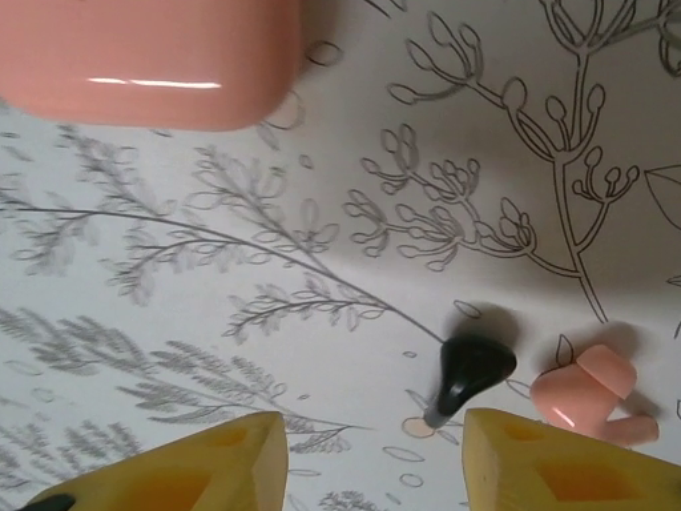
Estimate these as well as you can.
**Question:** Report the depth difference of the loose black earbud at (471,369) with respect to the pink case at (125,17). (in cm)
**Answer:** 3.7 cm.

**Question:** whether the pink earbud at (587,398) is farther from the viewer than point (549,450)
**Answer:** Yes.

**Question:** Nearer to camera: point (69,306), or point (318,186)?
**Answer:** Point (318,186).

**Question:** distance camera point (281,59)
(in cm)
**Answer:** 8.1 cm.

**Question:** how far away is point (386,104) from the camera in this shot
(in cm)
**Answer:** 9.5 cm.

**Question:** Could you estimate how far point (464,168) is from the camera? (in cm)
**Answer:** 9.8 cm.

